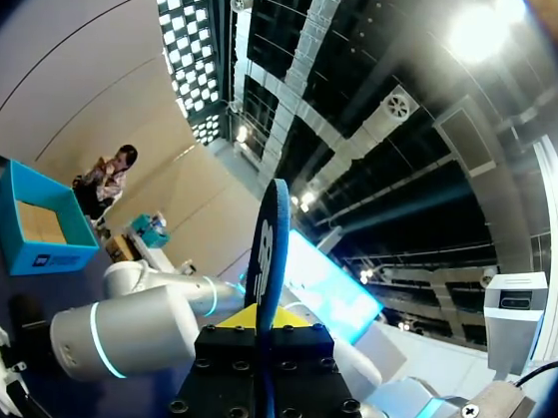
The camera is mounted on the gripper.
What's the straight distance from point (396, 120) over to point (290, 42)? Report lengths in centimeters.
About 320.2cm.

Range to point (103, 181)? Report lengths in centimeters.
About 131.2cm.

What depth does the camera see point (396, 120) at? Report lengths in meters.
About 3.952m.

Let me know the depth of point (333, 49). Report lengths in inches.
About 148.3in.

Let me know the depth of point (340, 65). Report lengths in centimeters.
About 397.3cm.

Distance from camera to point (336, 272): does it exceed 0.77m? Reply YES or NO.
YES.

